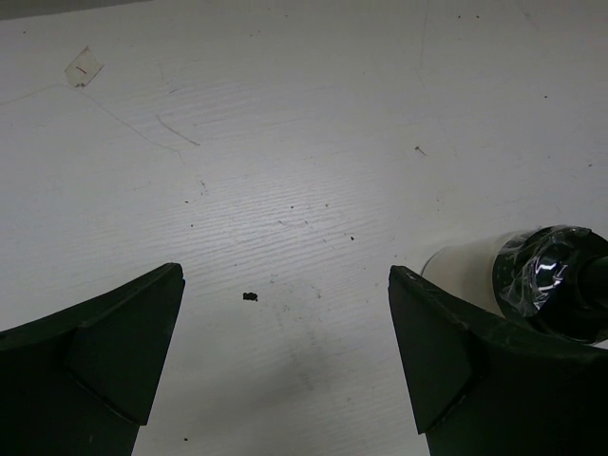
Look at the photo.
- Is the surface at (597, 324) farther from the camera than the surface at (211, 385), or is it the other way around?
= surface at (211, 385)
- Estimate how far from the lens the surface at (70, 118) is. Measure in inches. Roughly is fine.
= 11
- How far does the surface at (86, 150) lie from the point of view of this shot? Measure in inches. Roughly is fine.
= 11
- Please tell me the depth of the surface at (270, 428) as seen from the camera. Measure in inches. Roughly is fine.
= 10
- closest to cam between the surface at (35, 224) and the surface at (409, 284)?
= surface at (409, 284)
